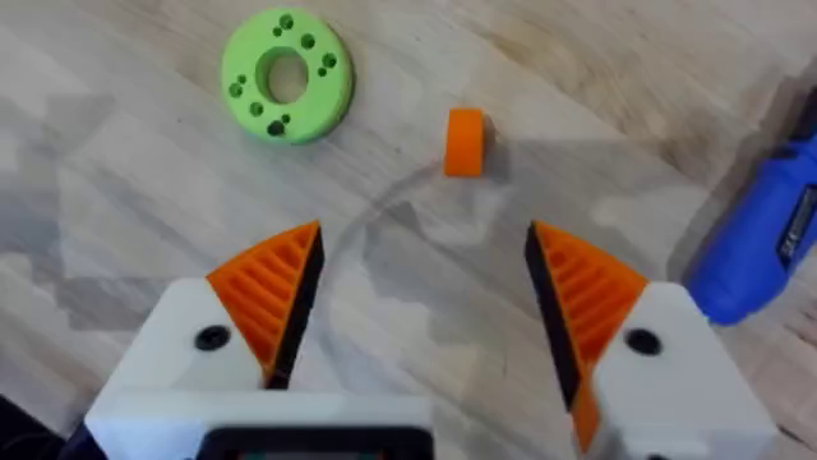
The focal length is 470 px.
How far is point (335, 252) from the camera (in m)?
0.347
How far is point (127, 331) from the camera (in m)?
0.372
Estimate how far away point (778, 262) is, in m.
0.274
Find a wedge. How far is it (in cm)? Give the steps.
Location: (465, 141)
Edge pixels: (466, 177), (471, 108)
Apparent size = sqrt((471 - 466)^2 + (177 - 108)^2) = 69 px
True size: about 4.1 cm
Depth = focal length * true size / apparent size = 470 * 4.1 / 69 = 27.9 cm
